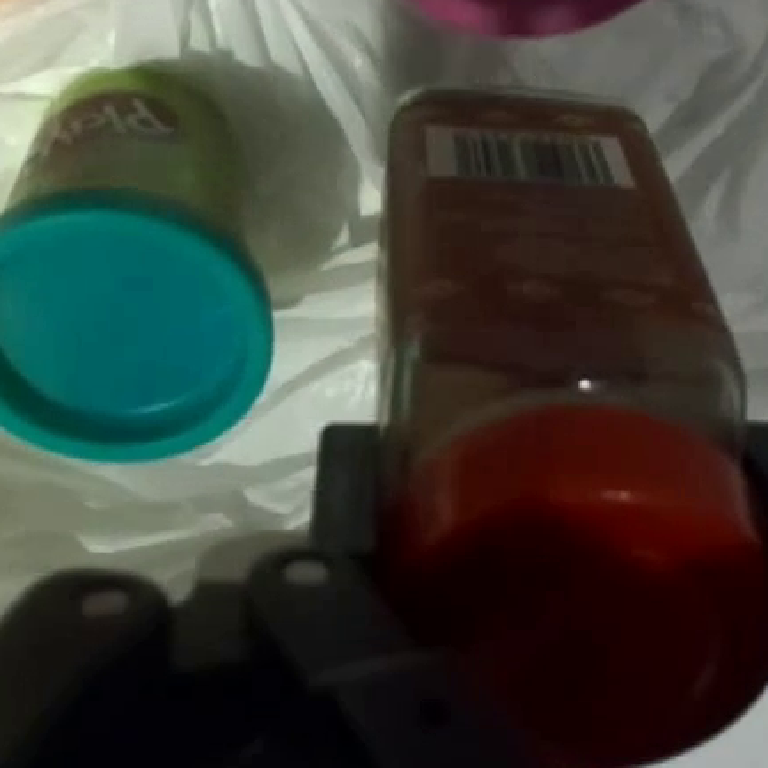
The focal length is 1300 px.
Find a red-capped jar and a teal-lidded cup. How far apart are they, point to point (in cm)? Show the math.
Red-capped jar: pixel (572, 554), depth ≈ 13.2 cm
Teal-lidded cup: pixel (107, 302), depth ≈ 20.0 cm
Offset in the image plane ≈ 6.4 cm
Depth offset = 20.0 − 13.2 = 6.8 cm
Distance = √(offset in the image plane² + depth offset²) = √(6.4² + 6.8²) = 9.3 cm
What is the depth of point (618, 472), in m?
0.13
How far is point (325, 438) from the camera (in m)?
0.16
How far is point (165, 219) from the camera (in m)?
0.19
